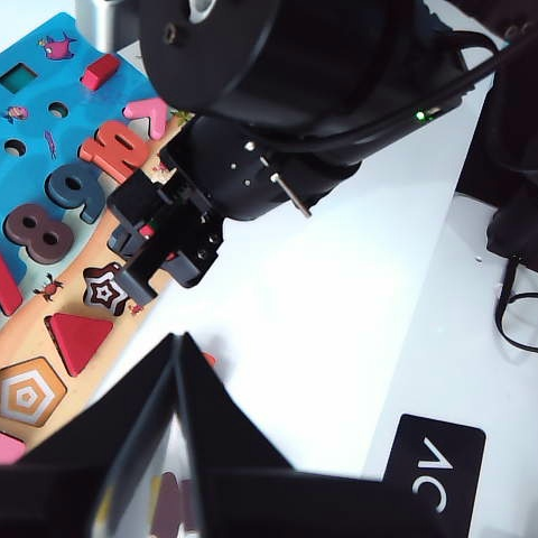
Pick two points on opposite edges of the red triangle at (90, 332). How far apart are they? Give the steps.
Real size ≈ 4.0 cm
Endpoints: (58, 348), (112, 322)
Size in the image = √((112 − 58)² + (348 − 322)²) = 60 px
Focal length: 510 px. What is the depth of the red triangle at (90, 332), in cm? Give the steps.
Distance from the camera = focal length × real size ÷ size in the image = 510 × 4.0 ÷ 60 = 34.0 cm
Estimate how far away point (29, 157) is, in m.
0.381
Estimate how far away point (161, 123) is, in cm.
43.2
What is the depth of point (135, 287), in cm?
20.6
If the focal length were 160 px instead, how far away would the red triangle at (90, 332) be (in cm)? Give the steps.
Distance from the camera = focal length × real size ÷ size in the image = 160 × 4.0 ÷ 60 = 10.7 cm
